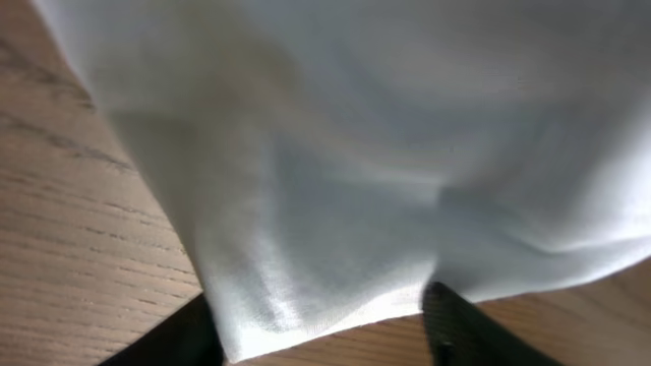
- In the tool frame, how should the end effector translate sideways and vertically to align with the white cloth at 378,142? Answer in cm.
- 1.4 cm to the right; 4.4 cm up.
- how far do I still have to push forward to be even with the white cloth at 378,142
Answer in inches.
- About 0.4 in.
